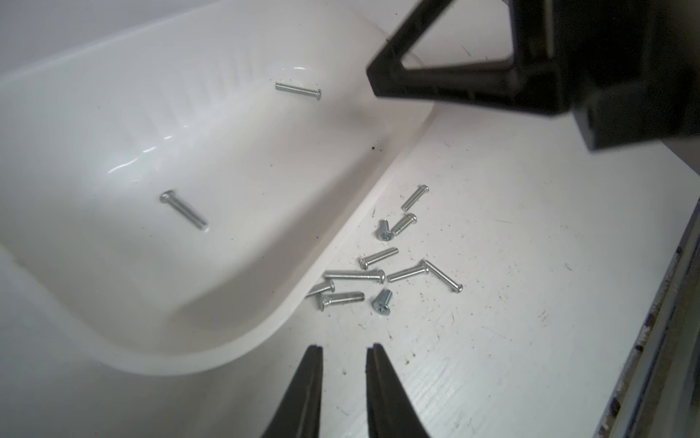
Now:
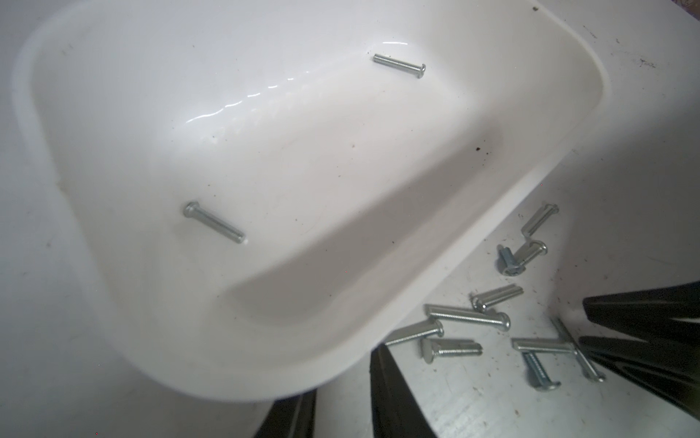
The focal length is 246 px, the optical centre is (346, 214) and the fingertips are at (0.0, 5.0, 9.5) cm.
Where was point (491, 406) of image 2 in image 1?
[371, 335]
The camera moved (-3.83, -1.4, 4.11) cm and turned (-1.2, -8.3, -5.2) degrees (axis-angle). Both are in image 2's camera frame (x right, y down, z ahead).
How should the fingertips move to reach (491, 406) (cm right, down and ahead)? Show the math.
Same point in image 1: (371, 335)
Lens distortion: small
Without the rotation = (371, 335) rotated by (1.2, 8.3, 5.2) degrees = (396, 335)
Disparity in x = 396 - 491 = -95 px
Pixels from centre = 396 - 346 = 50 px
Depth = (focal length * move right - pixels from centre * move ahead) / disparity = (246 * (-3.83) - 50 * 4.11) / (-95) = (-942.18 - 205.5) / (-95) = -1147.68 / (-95) = 12.1 cm
Right of the camera ~ 7.2 cm
Down from the camera ~ 8.9 cm
From the fingertips = (right, down, depth) - fingertips = (7.2, 8.9, 12.1) - (0.0, 5.0, 9.5) = (7.2, 3.9, 2.6) cm
Between the fingers? no
